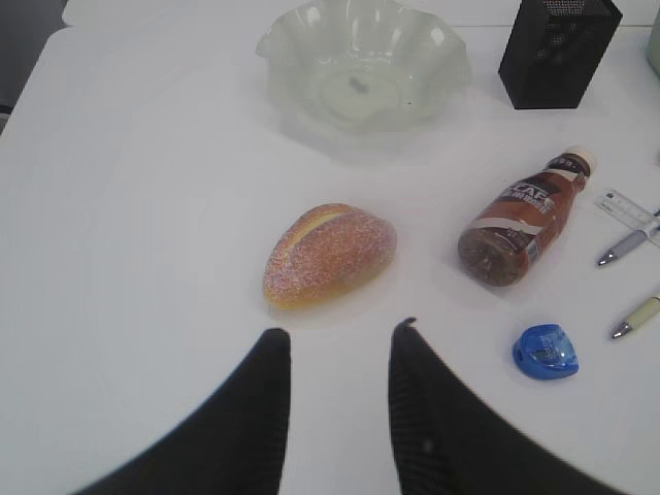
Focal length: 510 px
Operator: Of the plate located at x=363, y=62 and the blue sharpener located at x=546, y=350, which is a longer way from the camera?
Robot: The plate.
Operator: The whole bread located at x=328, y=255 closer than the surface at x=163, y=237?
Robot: Yep.
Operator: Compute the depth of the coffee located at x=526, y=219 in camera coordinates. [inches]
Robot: Roughly 15.2 inches.
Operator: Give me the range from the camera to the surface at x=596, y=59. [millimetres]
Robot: Roughly 516 millimetres.
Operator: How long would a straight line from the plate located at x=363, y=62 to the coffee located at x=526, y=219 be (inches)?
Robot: Roughly 11.7 inches.
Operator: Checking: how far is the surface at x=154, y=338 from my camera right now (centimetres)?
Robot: Roughly 37.7 centimetres.
